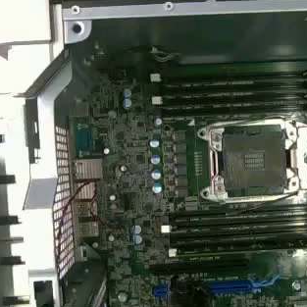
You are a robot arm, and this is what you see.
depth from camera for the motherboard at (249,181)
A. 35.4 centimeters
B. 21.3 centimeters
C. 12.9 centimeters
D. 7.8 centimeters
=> A
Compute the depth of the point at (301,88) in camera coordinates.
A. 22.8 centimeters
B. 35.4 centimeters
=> B
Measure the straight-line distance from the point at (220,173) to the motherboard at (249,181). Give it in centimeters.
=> 2.8 centimeters
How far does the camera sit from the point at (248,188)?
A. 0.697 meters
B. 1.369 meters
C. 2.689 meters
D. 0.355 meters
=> D
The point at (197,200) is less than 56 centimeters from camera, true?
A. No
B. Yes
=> B
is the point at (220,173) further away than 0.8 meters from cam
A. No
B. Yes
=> A
